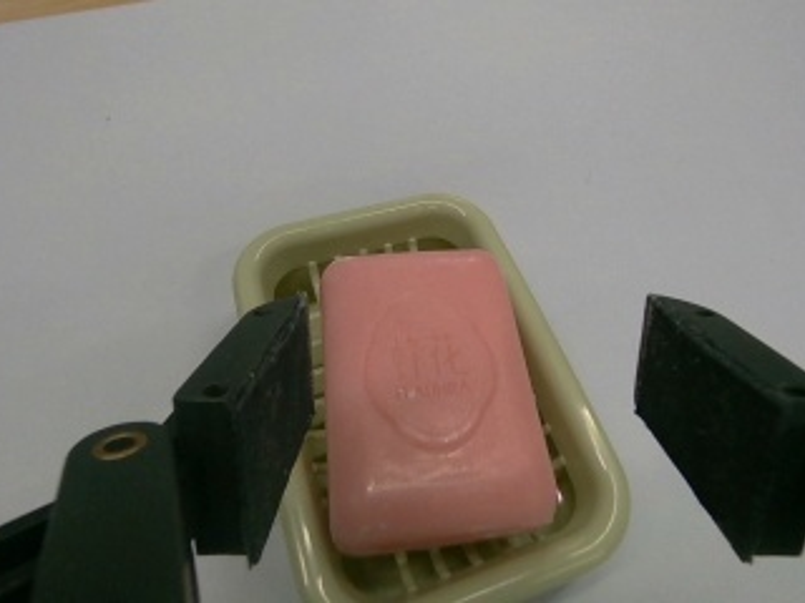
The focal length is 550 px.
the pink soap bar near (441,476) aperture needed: 5cm
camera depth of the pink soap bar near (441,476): 12cm
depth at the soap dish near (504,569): 13cm
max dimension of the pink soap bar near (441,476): 8cm
